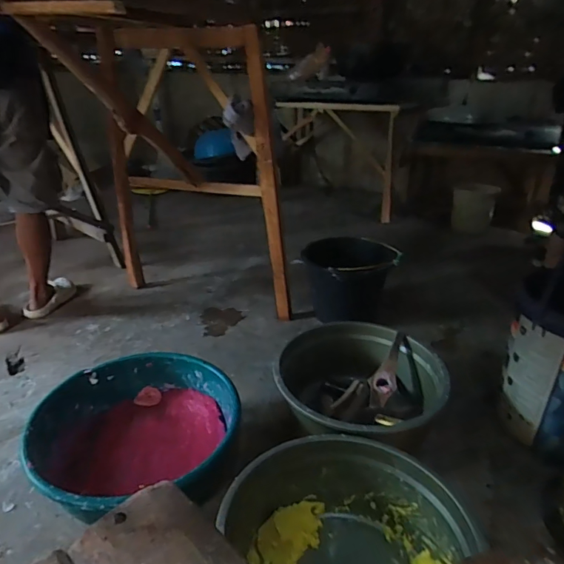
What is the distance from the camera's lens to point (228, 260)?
214.4 centimetres

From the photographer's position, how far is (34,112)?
1347 mm

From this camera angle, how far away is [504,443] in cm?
104.6

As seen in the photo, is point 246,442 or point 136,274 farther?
point 136,274

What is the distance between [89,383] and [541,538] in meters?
1.019

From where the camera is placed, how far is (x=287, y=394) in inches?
39.51

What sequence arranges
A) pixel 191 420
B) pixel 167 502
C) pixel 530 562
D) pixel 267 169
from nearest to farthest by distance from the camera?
pixel 167 502 < pixel 530 562 < pixel 191 420 < pixel 267 169

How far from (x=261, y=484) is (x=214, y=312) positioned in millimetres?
870

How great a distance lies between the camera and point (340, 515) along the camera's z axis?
90.3 centimetres

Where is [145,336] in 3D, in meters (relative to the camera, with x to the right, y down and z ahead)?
(-0.457, 0.182, 1.500)

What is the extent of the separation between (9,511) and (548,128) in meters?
2.170

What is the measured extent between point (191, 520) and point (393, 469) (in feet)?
1.457

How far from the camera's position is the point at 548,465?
1.005 metres

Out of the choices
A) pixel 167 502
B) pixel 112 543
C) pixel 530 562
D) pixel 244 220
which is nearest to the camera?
pixel 112 543

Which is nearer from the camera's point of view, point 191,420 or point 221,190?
point 191,420

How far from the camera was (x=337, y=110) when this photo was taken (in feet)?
8.519

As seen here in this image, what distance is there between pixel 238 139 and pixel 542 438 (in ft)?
3.798

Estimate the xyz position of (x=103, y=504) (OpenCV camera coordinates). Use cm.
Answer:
(-30.5, 38.2, 77.0)

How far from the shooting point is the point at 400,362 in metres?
1.216

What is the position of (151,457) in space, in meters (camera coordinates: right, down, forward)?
(-0.280, 0.375, 0.961)

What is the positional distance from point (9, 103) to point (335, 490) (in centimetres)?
134.6

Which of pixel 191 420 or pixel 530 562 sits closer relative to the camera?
pixel 530 562

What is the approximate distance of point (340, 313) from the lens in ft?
5.015
